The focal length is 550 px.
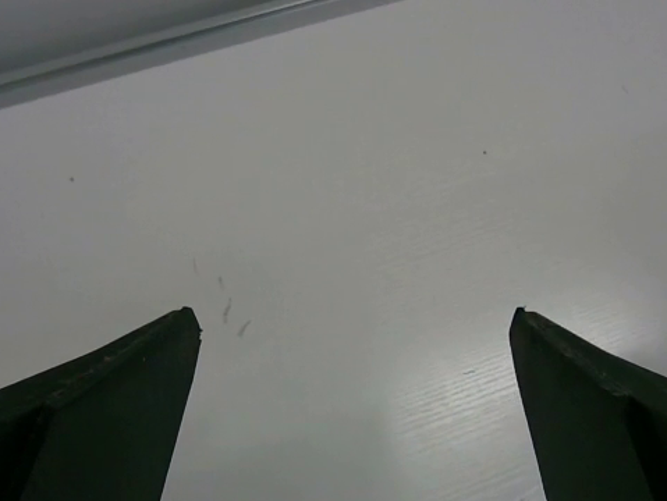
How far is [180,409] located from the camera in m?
0.140

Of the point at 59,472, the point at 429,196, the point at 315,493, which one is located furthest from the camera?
the point at 429,196

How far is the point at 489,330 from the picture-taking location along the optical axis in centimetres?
37.2

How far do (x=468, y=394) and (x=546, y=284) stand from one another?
0.098 m

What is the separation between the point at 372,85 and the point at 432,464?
11.39 inches

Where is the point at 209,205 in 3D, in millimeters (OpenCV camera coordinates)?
(-90, -33, 410)

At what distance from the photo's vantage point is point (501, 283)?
383 millimetres

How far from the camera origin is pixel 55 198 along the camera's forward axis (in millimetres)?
415

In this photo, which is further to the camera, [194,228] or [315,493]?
[194,228]

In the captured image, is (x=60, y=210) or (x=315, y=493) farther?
(x=60, y=210)

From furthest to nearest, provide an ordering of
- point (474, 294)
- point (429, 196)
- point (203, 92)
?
point (203, 92) > point (429, 196) > point (474, 294)

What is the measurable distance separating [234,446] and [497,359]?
0.600ft

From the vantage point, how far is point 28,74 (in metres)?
0.450

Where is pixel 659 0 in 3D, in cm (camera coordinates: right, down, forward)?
(29.2, -22.5, 46.6)

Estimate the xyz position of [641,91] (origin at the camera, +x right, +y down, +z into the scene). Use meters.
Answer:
(0.256, -0.133, 0.434)

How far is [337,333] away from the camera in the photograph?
1.229 feet

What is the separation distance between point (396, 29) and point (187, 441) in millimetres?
358

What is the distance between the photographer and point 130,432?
112 mm

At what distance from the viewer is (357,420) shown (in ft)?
1.164

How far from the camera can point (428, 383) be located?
0.361 metres

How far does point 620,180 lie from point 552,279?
0.338ft

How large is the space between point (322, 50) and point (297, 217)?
0.494ft

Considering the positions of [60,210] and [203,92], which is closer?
[60,210]
